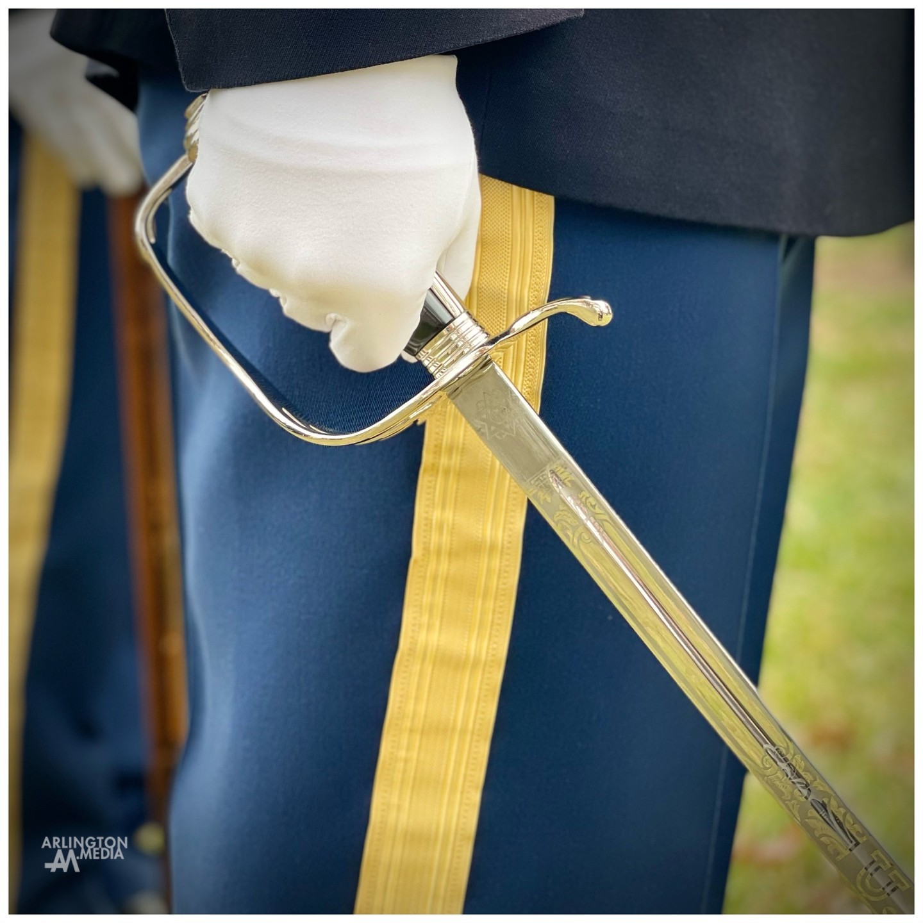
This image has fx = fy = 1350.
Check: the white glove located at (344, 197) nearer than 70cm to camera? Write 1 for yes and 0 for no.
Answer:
1
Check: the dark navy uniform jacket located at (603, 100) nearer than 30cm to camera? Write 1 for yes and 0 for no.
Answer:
0
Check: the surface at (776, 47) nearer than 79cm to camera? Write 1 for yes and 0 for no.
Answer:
1
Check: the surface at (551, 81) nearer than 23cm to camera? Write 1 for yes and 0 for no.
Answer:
0
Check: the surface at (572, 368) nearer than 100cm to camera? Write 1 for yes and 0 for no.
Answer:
1
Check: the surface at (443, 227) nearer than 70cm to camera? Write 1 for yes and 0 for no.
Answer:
1
